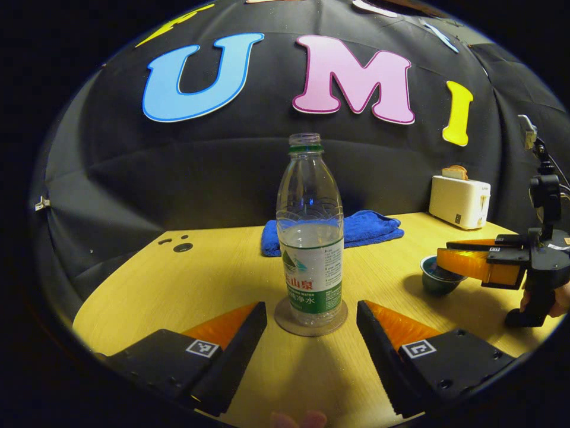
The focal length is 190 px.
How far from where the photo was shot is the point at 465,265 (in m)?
0.140

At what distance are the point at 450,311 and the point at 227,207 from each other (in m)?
0.536

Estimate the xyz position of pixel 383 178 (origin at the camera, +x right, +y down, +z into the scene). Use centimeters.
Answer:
(28.0, -11.8, 49.4)

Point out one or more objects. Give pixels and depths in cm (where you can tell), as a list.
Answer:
- teacup (437, 280): 17.7 cm
- water bottle (311, 238)

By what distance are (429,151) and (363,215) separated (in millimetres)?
340

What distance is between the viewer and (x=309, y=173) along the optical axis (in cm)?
14.5

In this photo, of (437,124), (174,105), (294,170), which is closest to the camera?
(294,170)

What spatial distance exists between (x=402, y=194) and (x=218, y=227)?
1.877 feet

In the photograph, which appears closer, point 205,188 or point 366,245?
point 366,245

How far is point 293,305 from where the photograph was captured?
18.9 cm

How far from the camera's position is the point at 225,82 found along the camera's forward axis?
32.6cm

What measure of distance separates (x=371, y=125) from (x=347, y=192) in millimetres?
220

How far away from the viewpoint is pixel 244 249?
1.371 ft

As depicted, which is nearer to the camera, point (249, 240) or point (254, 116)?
point (254, 116)

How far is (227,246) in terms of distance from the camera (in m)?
0.438

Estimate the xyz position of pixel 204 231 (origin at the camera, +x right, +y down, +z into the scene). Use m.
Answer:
(-0.237, 0.056, 0.528)

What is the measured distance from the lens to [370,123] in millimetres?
410

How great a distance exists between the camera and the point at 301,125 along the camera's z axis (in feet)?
1.327
